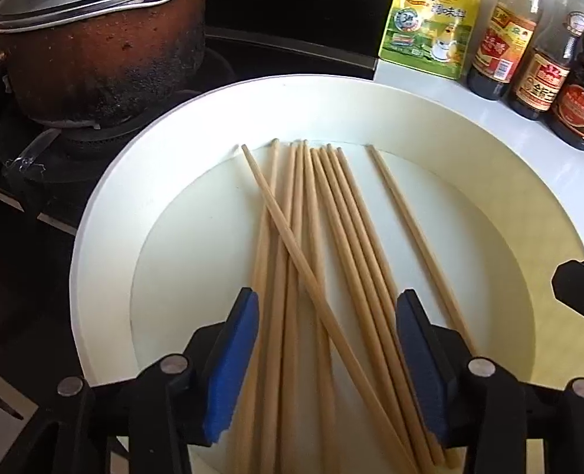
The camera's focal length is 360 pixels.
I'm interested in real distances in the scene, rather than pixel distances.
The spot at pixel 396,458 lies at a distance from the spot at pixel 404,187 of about 19.5cm.
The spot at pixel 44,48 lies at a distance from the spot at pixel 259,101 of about 16.0cm.
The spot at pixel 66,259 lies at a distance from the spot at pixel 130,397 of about 19.9cm.
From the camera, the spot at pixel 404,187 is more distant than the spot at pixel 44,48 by 10.1cm.
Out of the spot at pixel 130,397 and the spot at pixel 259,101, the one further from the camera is the spot at pixel 259,101.
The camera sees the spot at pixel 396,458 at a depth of 15.1cm.
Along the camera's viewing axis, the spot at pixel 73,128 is 22.9cm out.
